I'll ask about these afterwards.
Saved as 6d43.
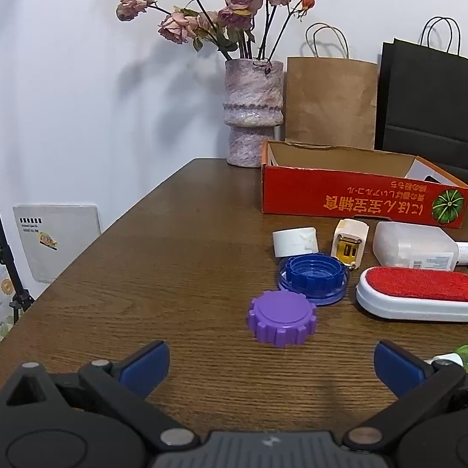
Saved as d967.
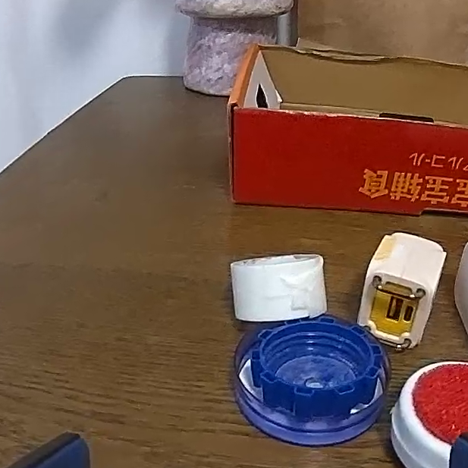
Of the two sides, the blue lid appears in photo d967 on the right.
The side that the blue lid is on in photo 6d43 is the right.
